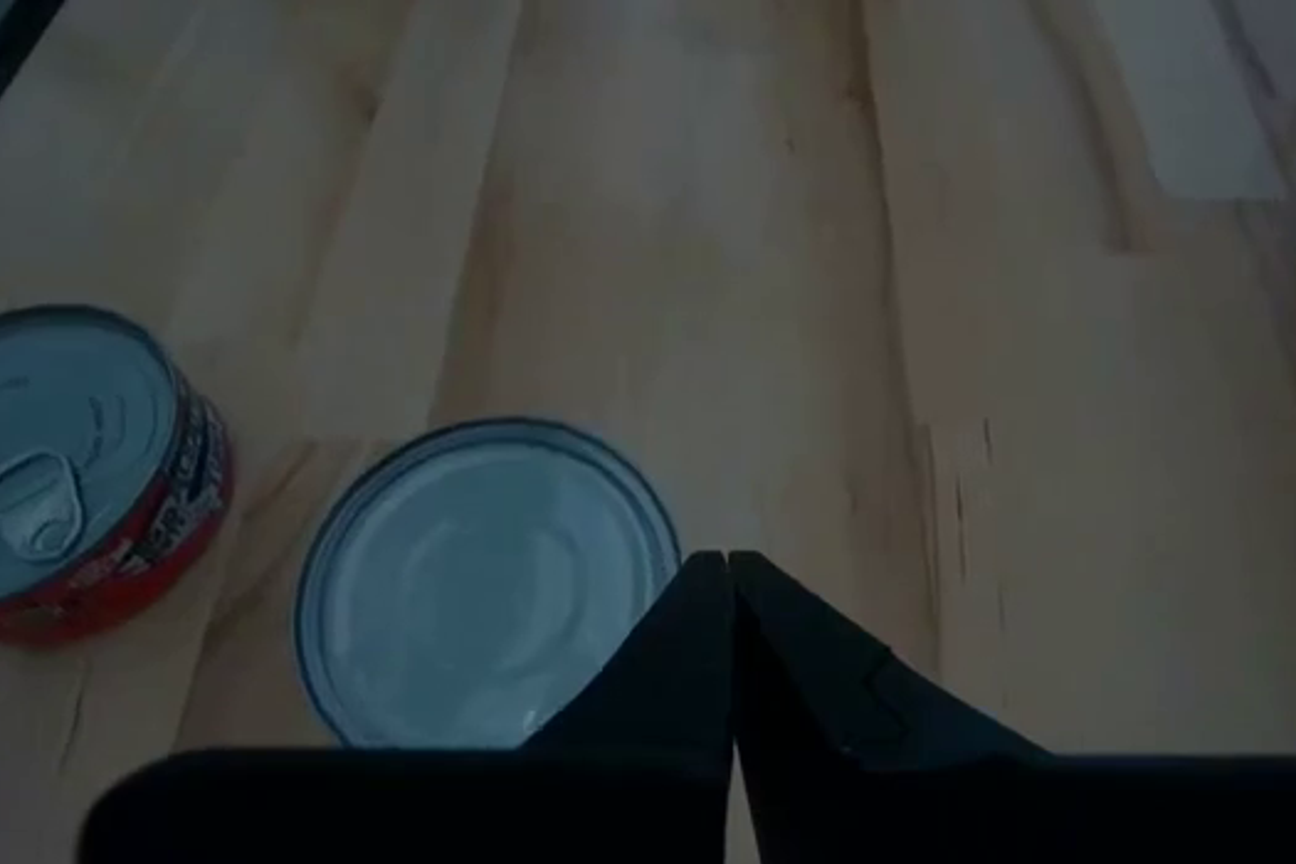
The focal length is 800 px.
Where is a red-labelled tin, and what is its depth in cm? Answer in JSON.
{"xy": [40, 445], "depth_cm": 19.7}
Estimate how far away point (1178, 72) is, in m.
0.296
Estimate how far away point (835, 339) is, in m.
0.243
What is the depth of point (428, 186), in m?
0.279
